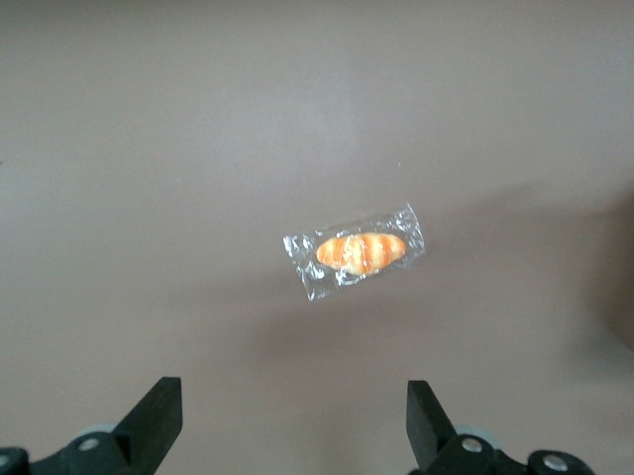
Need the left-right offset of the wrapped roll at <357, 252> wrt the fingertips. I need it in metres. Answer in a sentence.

My estimate is 0.071 meters right.

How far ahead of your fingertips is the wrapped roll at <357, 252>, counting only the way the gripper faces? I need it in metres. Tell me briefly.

0.414 meters or so.

